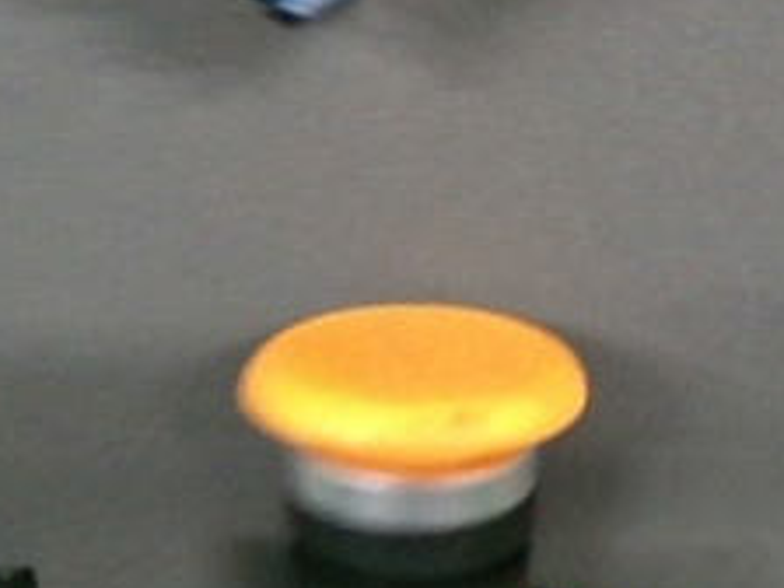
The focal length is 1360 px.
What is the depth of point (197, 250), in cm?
17.8
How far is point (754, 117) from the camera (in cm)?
17.3
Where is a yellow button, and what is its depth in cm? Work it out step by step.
Location: (414, 386)
Endpoints: (239, 390), (586, 390)
Apparent size = 586 - 239 = 347 px
Actual size: about 4.0 cm
Distance = focal length * actual size / apparent size = 1360 * 4.0 / 347 = 15.7 cm
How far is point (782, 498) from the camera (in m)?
0.179
